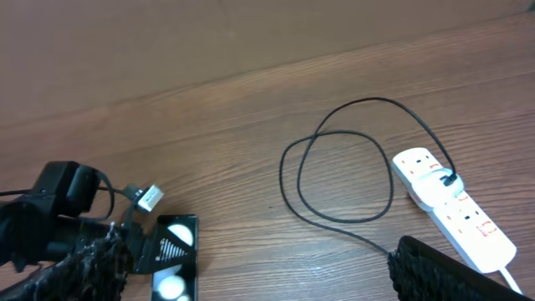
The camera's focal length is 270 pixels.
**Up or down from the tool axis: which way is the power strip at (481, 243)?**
down

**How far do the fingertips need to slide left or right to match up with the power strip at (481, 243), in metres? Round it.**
0.31 right

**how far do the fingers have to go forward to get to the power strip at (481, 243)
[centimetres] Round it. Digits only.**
22

